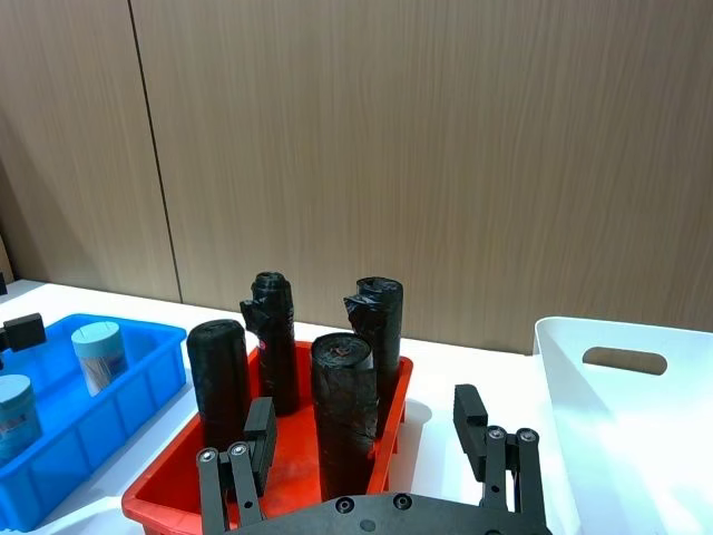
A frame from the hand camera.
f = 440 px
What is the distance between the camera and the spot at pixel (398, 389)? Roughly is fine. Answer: The camera is separated from the spot at pixel (398, 389) by 42 centimeters.
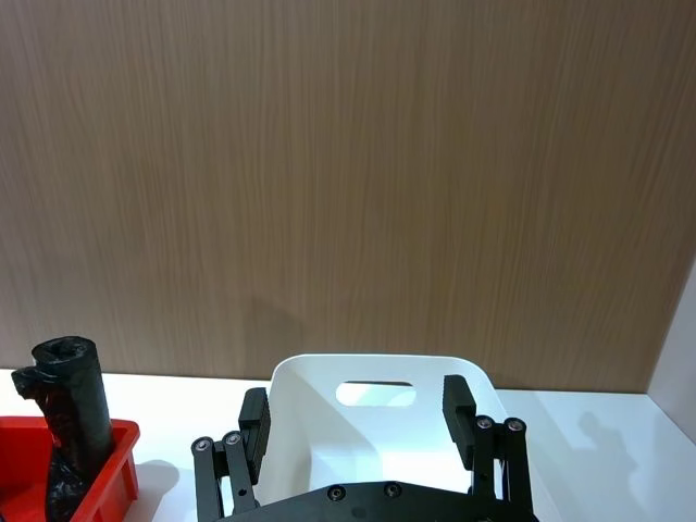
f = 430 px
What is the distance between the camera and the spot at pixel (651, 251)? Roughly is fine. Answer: The camera is separated from the spot at pixel (651, 251) by 48 centimeters.
